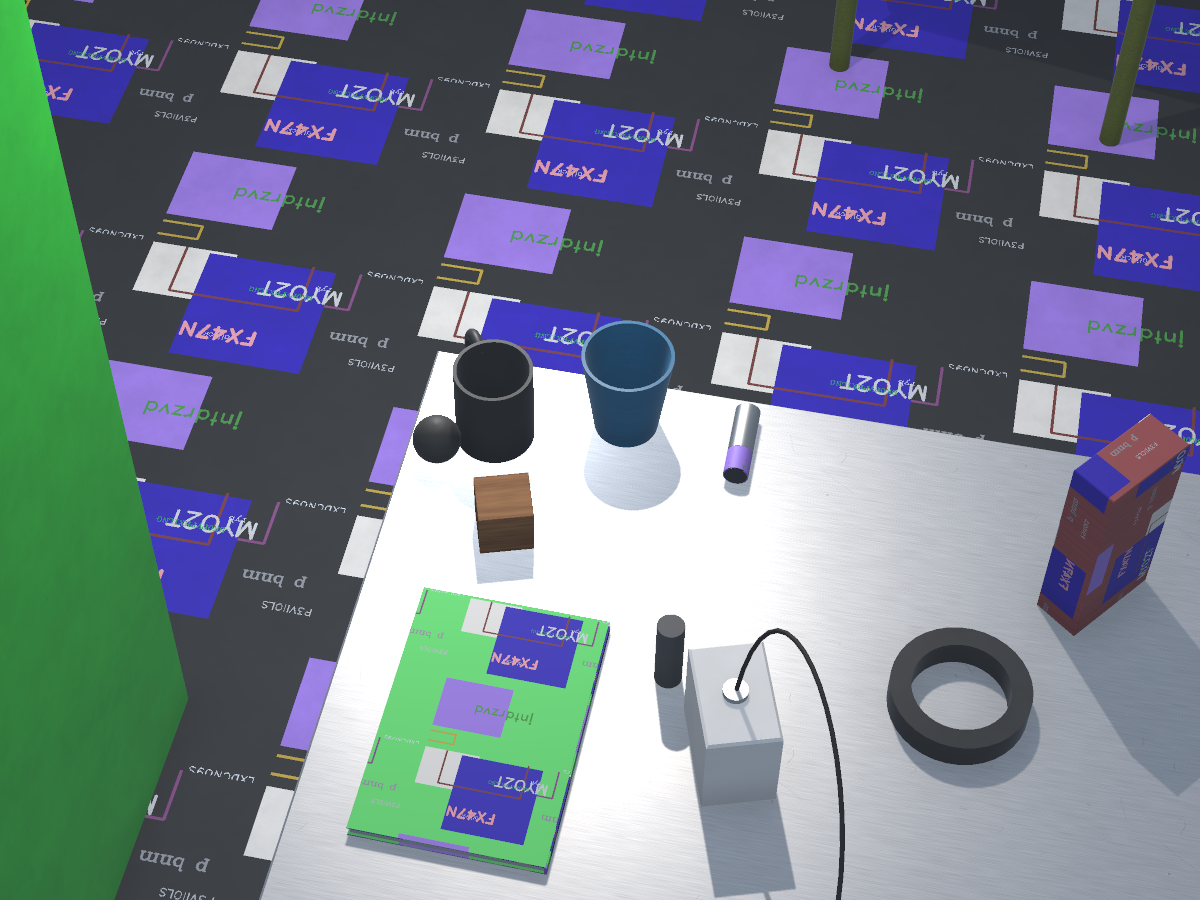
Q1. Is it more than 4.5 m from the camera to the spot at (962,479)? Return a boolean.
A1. False

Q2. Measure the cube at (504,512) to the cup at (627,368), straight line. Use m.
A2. About 0.18 m.

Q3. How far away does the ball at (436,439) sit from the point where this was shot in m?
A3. About 1.90 m.

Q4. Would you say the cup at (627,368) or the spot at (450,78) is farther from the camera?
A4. The spot at (450,78).

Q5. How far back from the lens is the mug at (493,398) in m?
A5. About 1.87 m.

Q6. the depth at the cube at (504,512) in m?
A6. About 1.84 m.

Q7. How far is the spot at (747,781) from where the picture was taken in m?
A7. About 1.71 m.

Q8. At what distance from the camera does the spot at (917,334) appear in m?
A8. About 2.92 m.

